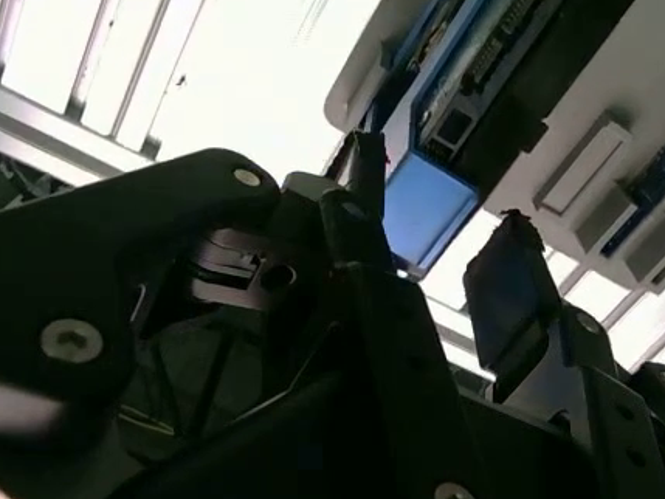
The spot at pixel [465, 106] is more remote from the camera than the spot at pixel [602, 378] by 4.8 centimetres.
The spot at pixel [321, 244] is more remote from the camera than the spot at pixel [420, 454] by 4.0 centimetres.
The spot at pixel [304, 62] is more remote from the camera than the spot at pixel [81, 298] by 22.4 centimetres.
